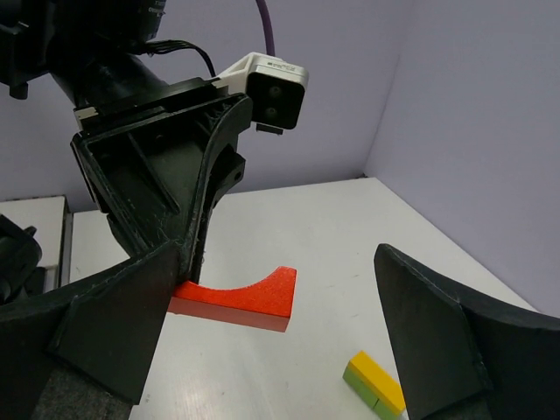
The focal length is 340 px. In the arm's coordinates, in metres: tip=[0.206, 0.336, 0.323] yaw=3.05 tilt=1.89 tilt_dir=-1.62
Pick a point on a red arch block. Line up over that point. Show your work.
Red arch block: at (259, 305)
Going straight down, the gripper lands at: (269, 283)
Gap right in the image ≈ -0.004 m
Gap up in the image ≈ -0.008 m
Image right, in the arm's axes = (cos(yaw), sin(yaw)) = (cos(3.05), sin(3.05)) = (-0.996, 0.091)
Image up, in the arm's axes = (-sin(yaw), cos(yaw)) = (-0.091, -0.996)
Move = gap right · image right + gap up · image up = -0.004 · (-0.996, 0.091) + (-0.008) · (-0.091, -0.996) = (0.005, 0.008) m
Goal = tip + move = (0.206, 0.336) + (0.005, 0.008) = (0.211, 0.344) m
Length of the move = √(0.005² + 0.008²) = 0.009 m
Lined up to begin with (within 0.02 m)? 0.009 < 0.02, so yes
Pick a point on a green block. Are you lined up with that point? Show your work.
Green block: at (368, 397)
Going straight down, the gripper lands at: (269, 283)
Gap right in the image ≈ 0.139 m
Gap up in the image ≈ 0.111 m (measured parallel to the ground, though from here the point appears below the landing spot)
Image right, in the arm's axes = (cos(yaw), sin(yaw)) = (cos(3.05), sin(3.05)) = (-0.996, 0.091)
Image up, in the arm's axes = (-sin(yaw), cos(yaw)) = (-0.091, -0.996)
Move = gap right · image right + gap up · image up = 0.139 · (-0.996, 0.091) + 0.111 · (-0.091, -0.996) = (-0.149, -0.098) m
Goal = tip + move = (0.206, 0.336) + (-0.149, -0.098) = (0.057, 0.238) m
Length of the move = √((-0.149)² + (-0.098)²) = 0.178 m
Lined up (within 0.02 m)? 0.178 ≥ 0.02, so no
